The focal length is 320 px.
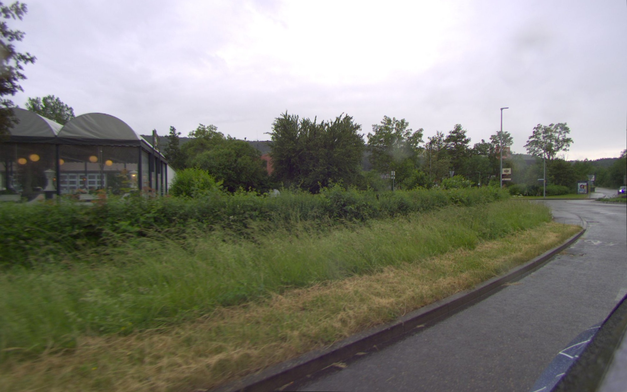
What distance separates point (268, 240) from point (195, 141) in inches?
2483

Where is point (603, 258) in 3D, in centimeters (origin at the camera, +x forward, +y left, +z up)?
(754, -685, -148)

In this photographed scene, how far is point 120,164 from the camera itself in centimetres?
1347

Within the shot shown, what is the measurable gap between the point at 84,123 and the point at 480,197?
16992 mm

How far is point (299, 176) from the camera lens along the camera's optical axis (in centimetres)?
2564

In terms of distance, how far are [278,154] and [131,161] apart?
12.4m

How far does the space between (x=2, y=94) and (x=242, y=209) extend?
8.56 metres

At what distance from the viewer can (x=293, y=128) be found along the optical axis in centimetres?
2429

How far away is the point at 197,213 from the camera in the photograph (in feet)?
18.9

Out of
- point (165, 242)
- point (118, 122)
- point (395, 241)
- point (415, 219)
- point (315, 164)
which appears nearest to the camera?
point (165, 242)

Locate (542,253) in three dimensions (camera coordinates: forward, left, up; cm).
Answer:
(765, -550, -138)

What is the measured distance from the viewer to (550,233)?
10.4m

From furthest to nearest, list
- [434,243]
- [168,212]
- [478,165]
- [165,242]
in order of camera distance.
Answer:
[478,165] → [434,243] → [168,212] → [165,242]

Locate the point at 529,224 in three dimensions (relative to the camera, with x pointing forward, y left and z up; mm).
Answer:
(11564, -7866, -1111)

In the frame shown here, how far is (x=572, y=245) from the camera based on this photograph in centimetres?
954

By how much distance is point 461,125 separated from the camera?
7565 cm

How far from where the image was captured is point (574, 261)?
7274 millimetres

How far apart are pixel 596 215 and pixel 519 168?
5463 centimetres

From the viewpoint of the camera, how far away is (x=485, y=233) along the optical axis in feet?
28.8

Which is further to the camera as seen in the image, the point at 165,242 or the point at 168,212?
the point at 168,212

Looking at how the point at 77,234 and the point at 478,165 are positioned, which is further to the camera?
the point at 478,165

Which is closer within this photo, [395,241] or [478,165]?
[395,241]

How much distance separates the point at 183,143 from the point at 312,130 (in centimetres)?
4741
